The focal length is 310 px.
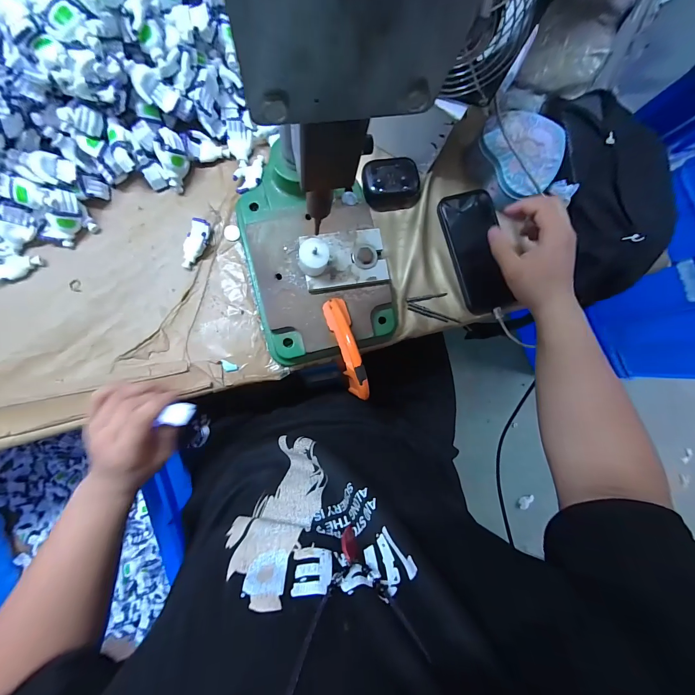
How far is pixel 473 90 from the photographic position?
0.305 meters

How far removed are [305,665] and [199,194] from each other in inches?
18.15

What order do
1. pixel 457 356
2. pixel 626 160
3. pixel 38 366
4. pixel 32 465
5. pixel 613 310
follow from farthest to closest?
1. pixel 457 356
2. pixel 613 310
3. pixel 32 465
4. pixel 626 160
5. pixel 38 366

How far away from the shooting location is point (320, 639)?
0.187 m

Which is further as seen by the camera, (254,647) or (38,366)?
(38,366)

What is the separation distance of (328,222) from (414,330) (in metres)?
0.173

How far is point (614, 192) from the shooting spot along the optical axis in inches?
15.39

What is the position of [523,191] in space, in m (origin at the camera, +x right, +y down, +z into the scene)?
(0.226, -0.201, 0.396)

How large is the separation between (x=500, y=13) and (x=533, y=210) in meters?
0.168

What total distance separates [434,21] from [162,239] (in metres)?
0.376

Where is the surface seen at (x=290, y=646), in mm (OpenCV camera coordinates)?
(-34, 180, 185)

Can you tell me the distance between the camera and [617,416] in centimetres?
31.5

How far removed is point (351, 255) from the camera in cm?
35.6

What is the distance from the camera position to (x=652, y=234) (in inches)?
14.83

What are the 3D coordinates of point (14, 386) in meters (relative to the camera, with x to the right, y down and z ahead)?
(-0.371, 0.044, 0.343)

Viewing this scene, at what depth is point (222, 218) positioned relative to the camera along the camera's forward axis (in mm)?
386

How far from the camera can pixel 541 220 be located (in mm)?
330

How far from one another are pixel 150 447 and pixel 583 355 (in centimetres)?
45.9

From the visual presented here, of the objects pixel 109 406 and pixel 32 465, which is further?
pixel 32 465

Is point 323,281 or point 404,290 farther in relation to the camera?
point 404,290

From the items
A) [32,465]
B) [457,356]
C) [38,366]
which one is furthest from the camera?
[457,356]

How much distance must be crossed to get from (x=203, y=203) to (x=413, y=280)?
28.5 centimetres

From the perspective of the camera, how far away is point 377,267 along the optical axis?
36.0cm
